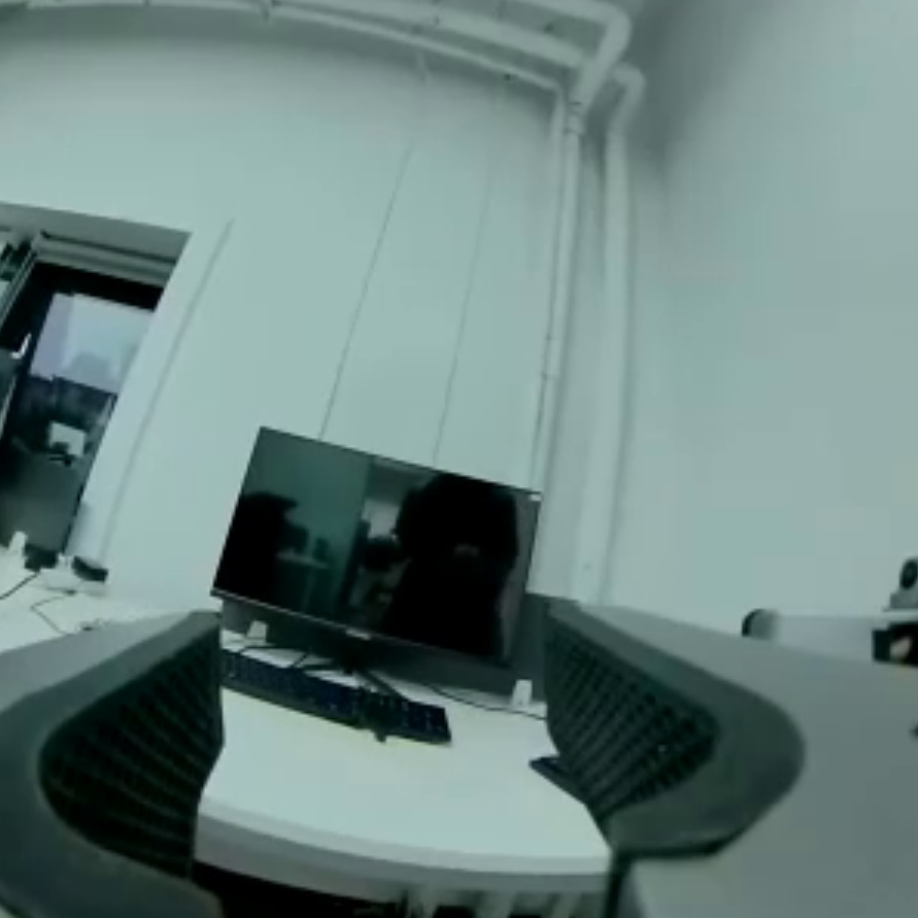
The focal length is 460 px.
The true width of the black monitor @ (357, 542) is 36.1 cm.
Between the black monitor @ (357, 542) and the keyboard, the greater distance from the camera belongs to the black monitor.
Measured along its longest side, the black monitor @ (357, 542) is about 60.6 cm.
